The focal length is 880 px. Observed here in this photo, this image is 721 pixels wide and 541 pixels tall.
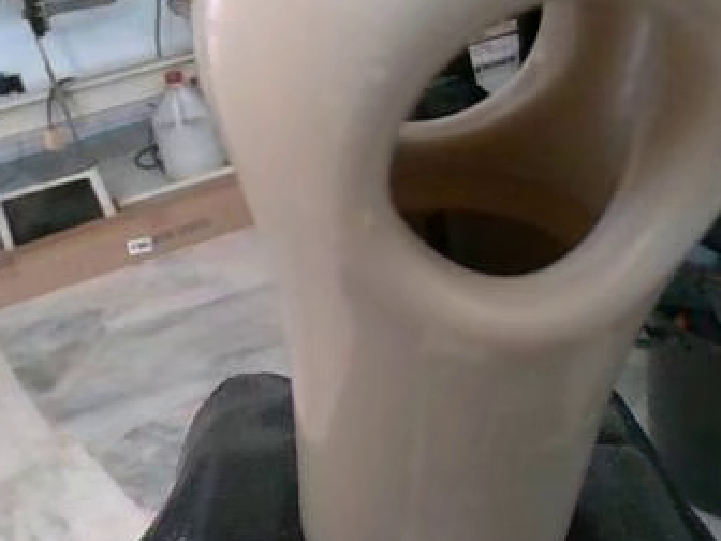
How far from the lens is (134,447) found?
51.34 inches

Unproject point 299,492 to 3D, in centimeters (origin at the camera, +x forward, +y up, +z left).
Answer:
(6.7, -1.7, 0.5)

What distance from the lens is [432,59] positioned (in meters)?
0.070

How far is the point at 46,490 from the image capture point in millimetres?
1249

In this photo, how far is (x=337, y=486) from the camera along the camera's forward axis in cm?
6.2

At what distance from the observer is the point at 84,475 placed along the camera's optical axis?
126.6 cm

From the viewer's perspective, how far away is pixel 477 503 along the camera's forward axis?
0.199 ft

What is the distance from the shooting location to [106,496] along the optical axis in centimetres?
122.3

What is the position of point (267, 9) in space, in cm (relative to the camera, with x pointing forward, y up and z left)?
(7.1, 2.0, 0.7)

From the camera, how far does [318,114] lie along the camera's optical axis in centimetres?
7.4

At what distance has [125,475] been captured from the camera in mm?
1254
